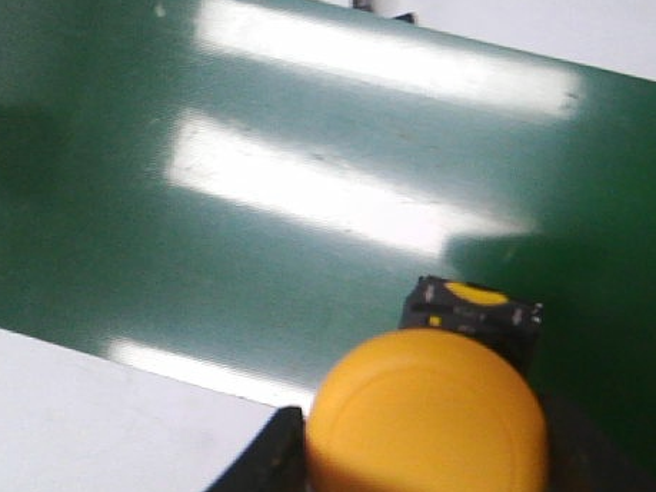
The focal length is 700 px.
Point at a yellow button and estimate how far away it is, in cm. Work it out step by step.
Location: (426, 428)
Edges: (307, 451), (545, 451)
Apparent size = 545 - 307 = 238 px
Physical size ≈ 3.4 cm
Depth = focal length · physical size / apparent size = 700 · 3.4 / 238 = 10.0 cm
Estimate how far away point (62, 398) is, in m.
0.344
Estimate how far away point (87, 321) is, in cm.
26.9
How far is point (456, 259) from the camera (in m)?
0.252
